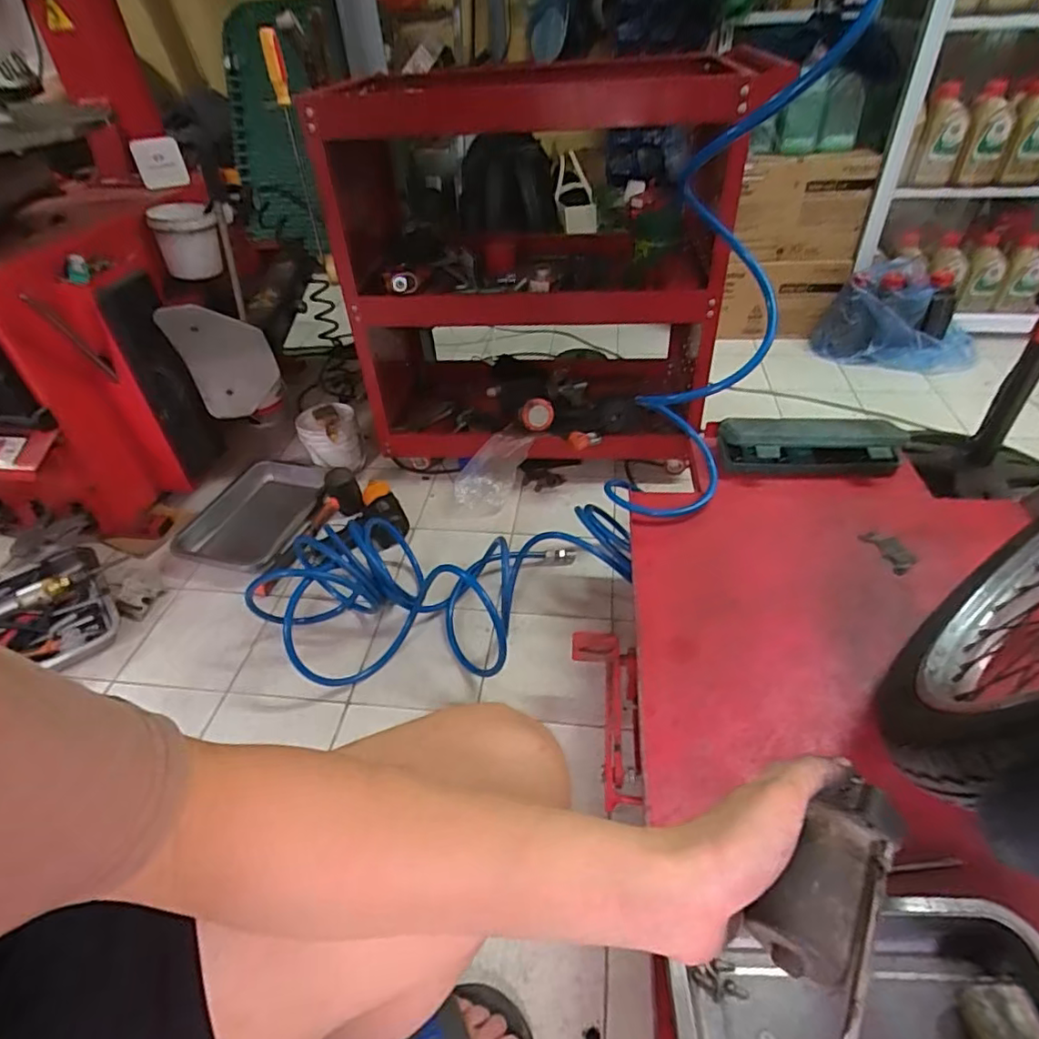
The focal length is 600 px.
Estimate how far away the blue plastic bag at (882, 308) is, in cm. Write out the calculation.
Endpoints: (809, 342), (974, 342)
Physical size ~ 44.9 cm
Apparent size = 974 - 809 = 165 px
Depth = focal length * physical size / apparent size = 600 * 44.9 / 165 = 163.3 cm
